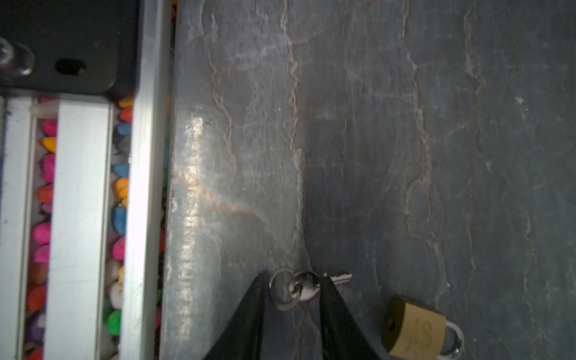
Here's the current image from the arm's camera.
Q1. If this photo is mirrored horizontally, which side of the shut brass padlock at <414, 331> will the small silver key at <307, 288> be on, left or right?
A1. right

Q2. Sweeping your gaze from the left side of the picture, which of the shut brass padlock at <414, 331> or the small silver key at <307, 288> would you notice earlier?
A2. the small silver key

